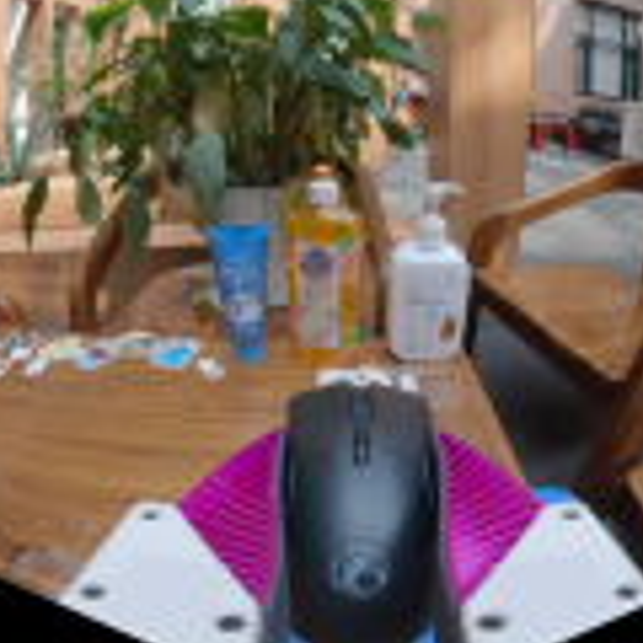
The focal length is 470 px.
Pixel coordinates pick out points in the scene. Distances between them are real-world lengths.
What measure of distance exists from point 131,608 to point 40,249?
1.82 metres

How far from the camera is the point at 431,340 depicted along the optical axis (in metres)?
0.52

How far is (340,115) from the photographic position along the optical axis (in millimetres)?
876

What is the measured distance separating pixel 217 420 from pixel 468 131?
1331 millimetres

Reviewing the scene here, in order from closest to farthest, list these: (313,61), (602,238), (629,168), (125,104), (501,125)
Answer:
(313,61), (125,104), (629,168), (501,125), (602,238)

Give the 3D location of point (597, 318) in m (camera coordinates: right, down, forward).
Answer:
(0.608, 0.010, 0.913)

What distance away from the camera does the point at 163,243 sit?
58.01 inches

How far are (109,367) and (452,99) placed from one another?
51.81 inches

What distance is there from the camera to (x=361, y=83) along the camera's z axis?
2.203ft

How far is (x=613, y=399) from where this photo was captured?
70.0 centimetres

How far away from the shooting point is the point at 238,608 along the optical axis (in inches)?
2.75

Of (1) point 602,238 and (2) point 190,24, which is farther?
(1) point 602,238

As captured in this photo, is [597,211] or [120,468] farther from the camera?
[597,211]

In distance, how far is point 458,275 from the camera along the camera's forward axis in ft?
1.57

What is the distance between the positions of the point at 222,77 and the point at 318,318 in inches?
22.57

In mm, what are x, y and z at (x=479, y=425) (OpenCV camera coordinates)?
(150, 104, 429)

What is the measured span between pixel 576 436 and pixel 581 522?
1.20 metres

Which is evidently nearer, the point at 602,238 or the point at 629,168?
the point at 629,168

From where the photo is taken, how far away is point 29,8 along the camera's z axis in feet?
14.10

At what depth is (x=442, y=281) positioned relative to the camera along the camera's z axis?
483mm

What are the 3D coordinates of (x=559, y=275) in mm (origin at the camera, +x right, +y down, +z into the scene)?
(646, -110, 1155)

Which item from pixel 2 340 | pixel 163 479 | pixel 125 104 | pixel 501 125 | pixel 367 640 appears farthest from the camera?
pixel 501 125

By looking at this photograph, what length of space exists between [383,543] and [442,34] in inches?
63.42
